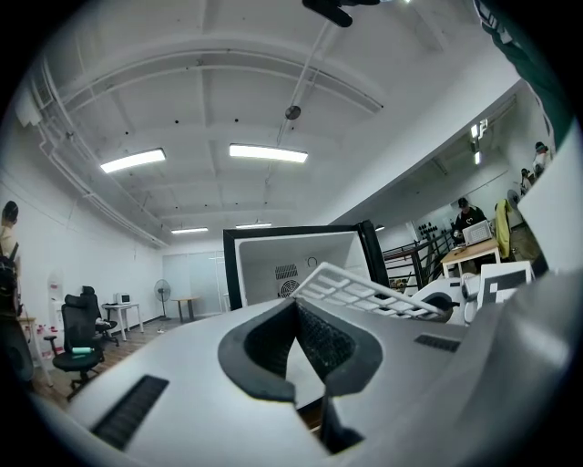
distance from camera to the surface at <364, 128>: 2.086 m
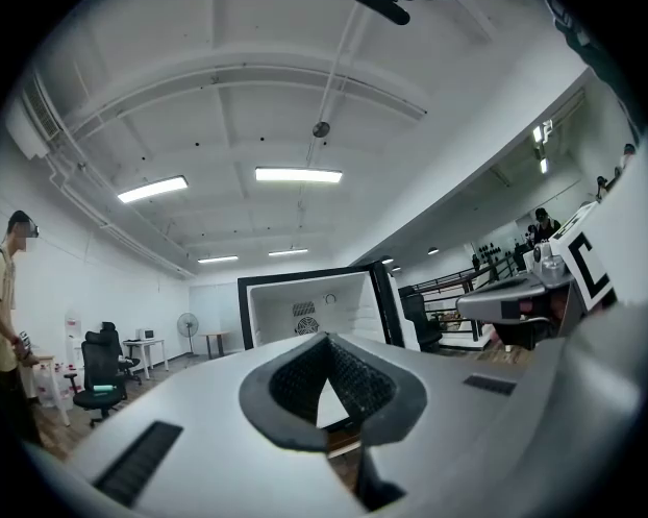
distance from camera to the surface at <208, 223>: 3.452 m
